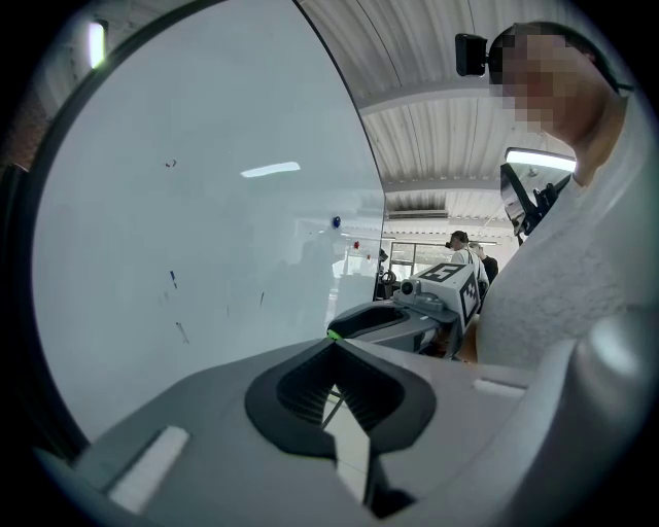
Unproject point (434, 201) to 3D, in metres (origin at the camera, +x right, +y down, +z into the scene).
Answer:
(2.417, -1.453, 3.137)

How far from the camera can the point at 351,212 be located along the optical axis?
19.64 inches

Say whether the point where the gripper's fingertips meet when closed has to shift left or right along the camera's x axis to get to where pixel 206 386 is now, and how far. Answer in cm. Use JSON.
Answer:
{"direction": "left", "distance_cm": 6.2}

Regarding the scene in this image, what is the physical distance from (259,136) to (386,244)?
20.485 feet

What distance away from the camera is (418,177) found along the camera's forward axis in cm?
245.8

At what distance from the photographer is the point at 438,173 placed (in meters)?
2.175

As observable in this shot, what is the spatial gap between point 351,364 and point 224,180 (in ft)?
0.681

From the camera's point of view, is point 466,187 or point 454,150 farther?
point 466,187

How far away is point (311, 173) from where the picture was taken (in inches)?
11.20

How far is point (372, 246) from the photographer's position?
833 mm

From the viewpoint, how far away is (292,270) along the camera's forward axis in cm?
27.2

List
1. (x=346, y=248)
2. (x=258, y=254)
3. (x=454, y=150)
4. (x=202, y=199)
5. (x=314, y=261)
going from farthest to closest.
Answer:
(x=454, y=150) → (x=346, y=248) → (x=314, y=261) → (x=258, y=254) → (x=202, y=199)

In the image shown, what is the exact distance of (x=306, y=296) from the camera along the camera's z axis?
0.319 meters

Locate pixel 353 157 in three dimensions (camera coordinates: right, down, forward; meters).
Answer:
(0.077, -0.362, 0.474)

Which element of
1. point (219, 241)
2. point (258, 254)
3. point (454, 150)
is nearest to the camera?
point (219, 241)

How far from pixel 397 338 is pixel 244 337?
0.196 m

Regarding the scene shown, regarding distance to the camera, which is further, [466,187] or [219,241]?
[466,187]

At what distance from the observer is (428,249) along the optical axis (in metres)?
5.137

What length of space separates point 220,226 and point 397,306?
0.234 metres

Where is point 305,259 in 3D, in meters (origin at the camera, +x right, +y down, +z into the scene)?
(-0.051, -0.006, 0.303)

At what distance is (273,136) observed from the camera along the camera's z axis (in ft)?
0.603

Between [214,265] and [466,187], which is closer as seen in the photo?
[214,265]

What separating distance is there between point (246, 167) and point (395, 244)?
20.532ft

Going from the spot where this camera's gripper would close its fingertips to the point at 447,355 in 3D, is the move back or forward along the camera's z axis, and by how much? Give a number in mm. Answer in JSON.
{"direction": "forward", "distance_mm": 24}

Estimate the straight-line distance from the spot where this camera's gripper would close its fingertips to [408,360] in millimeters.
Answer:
53

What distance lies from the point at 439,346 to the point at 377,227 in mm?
845

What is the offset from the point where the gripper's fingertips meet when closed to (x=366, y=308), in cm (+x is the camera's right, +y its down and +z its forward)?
(3.6, 0.5, 8.1)
